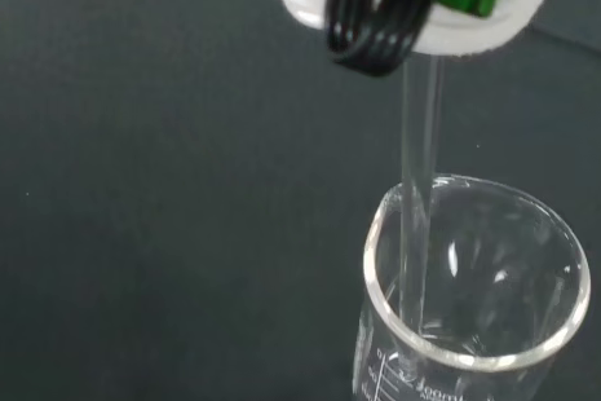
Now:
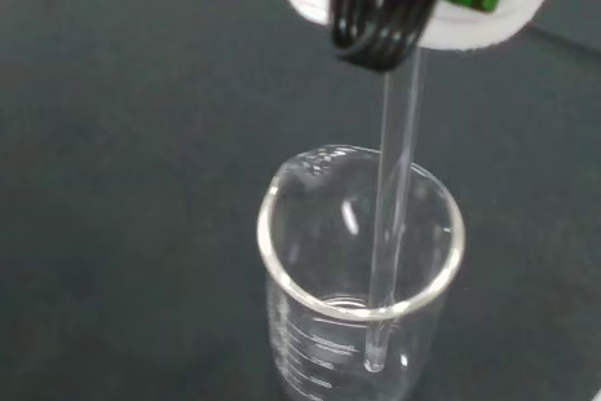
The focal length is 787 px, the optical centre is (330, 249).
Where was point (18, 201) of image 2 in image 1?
[78, 230]
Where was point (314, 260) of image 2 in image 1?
[403, 300]
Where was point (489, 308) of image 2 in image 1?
[582, 356]
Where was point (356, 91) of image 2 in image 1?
[428, 122]
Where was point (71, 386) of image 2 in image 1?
out of view
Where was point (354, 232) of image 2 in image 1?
[449, 270]
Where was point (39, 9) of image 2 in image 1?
[99, 34]
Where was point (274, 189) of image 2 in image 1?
[376, 221]
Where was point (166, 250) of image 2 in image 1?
[233, 285]
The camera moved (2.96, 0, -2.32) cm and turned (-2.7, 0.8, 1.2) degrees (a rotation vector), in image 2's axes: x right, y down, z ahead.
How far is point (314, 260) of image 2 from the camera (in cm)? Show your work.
In image 1: (403, 300)
Lens distortion: small
Corrected for the turn = (403, 300) rotated by (2.7, -0.8, -1.2) degrees = (392, 261)
Disparity in x = 392 - 314 = 78 px
Pixels from centre = 392 - 330 = 62 px
Depth = (focal length · move right - pixels from centre · move ahead) / disparity = (787 · 2.96 - 62 · (-2.32)) / 78 = (2329.52 - (-143.84)) / 78 = 2473.36 / 78 = 31.7 cm
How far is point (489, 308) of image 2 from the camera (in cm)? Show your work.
In image 1: (582, 356)
Lens distortion: small
Corrected for the turn = (582, 356) rotated by (2.7, -0.8, -1.2) degrees = (570, 313)
Disparity in x = 570 - 489 = 81 px
Pixels from centre = 570 - 330 = 240 px
Depth = (focal length · move right - pixels from centre · move ahead) / disparity = (787 · 2.96 - 240 · (-2.32)) / 81 = (2329.52 - (-556.8)) / 81 = 2886.32 / 81 = 35.6 cm
